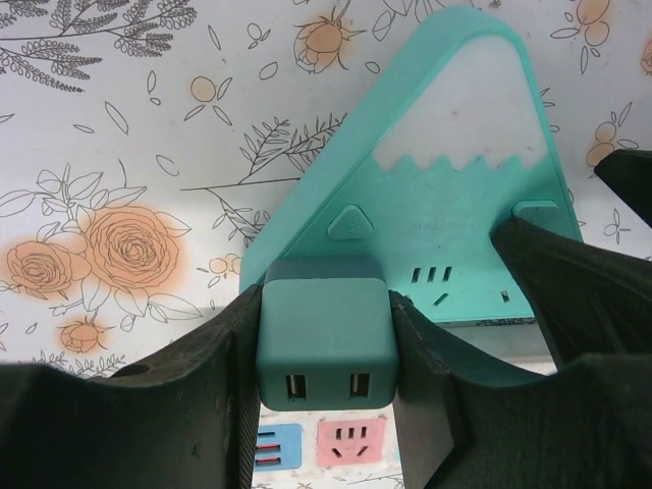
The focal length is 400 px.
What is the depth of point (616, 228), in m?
0.20
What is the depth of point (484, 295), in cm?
16.4
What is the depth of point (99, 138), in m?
0.15
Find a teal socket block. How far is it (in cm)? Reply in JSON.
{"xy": [327, 357], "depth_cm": 10.9}
